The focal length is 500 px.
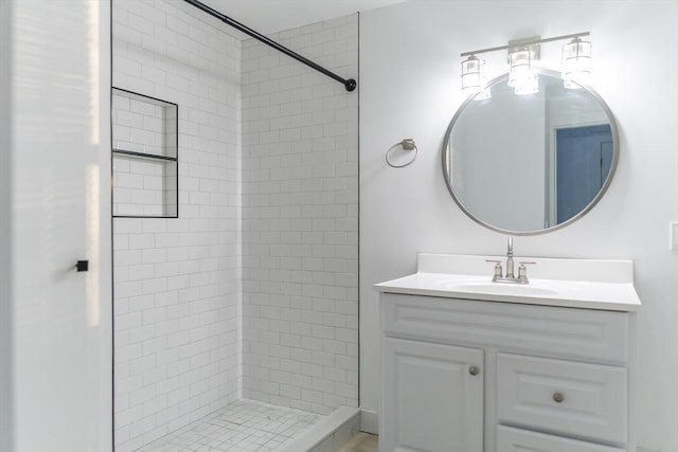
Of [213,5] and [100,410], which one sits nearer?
[100,410]

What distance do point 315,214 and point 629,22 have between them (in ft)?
5.71

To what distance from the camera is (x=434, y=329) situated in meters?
1.91

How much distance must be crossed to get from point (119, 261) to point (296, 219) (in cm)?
98

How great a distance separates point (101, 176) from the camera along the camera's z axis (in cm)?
119

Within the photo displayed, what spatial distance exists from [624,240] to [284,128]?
1851 mm

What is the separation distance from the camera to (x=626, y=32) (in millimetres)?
2100

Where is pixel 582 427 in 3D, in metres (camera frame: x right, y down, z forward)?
(0.80, 0.66, 1.64)

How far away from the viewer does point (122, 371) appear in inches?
93.7

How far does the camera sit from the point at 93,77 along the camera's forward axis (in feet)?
3.86

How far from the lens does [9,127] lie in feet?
3.49

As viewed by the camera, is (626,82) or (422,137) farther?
(422,137)

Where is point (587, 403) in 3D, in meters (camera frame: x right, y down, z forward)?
(0.82, 0.58, 1.63)

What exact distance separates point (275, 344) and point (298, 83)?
154cm

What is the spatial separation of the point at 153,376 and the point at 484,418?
5.40ft

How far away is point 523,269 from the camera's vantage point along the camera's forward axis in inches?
84.3

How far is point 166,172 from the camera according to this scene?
2.66 meters

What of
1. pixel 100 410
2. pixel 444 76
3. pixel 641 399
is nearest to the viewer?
pixel 100 410

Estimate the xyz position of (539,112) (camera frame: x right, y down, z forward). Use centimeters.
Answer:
(91, -51, 226)

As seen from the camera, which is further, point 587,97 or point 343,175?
point 343,175

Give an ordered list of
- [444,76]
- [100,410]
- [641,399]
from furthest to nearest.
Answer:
[444,76] > [641,399] > [100,410]

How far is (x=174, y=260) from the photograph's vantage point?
266cm

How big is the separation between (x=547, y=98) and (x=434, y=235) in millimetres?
808
